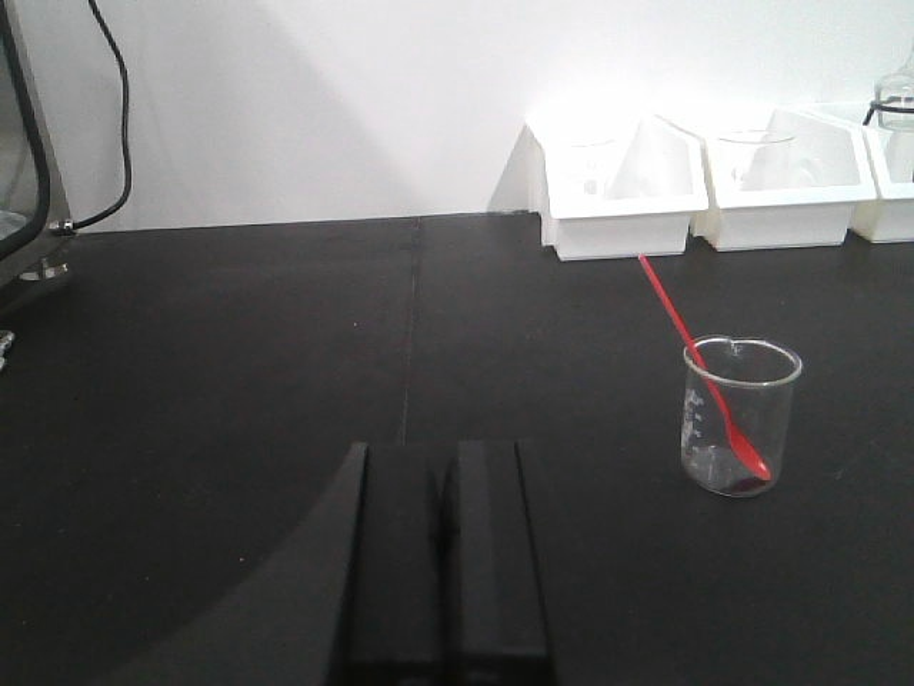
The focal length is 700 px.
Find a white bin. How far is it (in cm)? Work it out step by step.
Location: (789, 196)
Edge pixels: (708, 183), (867, 168)
Size in pixels = sqrt((867 - 708)**2 + (183 - 168)**2) = 160 px
Real size ~ 15.5 cm
Depth = focal length * real size / size in pixels = 700 * 15.5 / 160 = 67.8 cm
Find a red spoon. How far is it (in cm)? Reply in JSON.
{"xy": [744, 450], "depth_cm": 36.8}
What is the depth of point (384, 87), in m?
0.856
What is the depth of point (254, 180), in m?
0.899
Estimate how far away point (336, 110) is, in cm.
86.6
